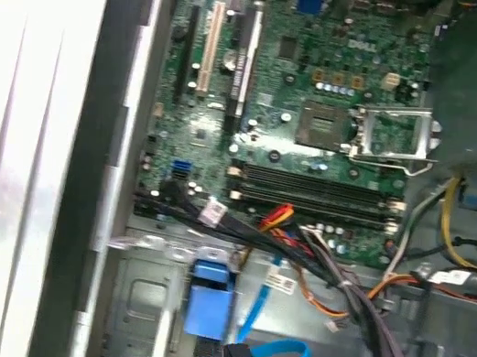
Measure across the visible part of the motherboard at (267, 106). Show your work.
Actual size ≈ 24.2 cm
Edge pixels: (160, 82), (424, 143)
Size in pixels = √((424 - 160)² + (143 - 82)²) = 271 px
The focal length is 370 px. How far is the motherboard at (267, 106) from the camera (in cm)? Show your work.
Depth = focal length × actual size / size in pixels = 370 × 24.2 / 271 = 33.0 cm
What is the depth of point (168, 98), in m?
0.340
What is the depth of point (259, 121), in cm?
33.8
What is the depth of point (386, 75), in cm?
33.3
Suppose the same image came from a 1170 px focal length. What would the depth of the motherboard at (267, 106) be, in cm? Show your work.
Depth = focal length × actual size / size in pixels = 1170 × 24.2 / 271 = 104.5 cm
